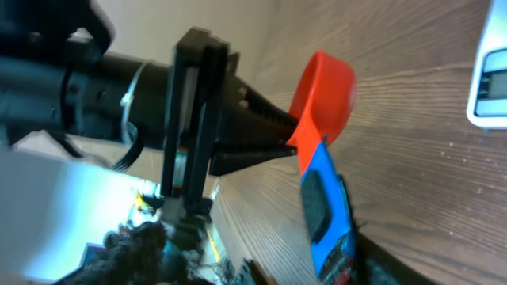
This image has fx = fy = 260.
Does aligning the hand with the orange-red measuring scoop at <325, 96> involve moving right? Yes
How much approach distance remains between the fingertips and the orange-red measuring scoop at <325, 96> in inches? 2.8 inches
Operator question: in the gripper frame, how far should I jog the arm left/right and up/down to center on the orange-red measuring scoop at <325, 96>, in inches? Right 1.6 inches, up 1.3 inches
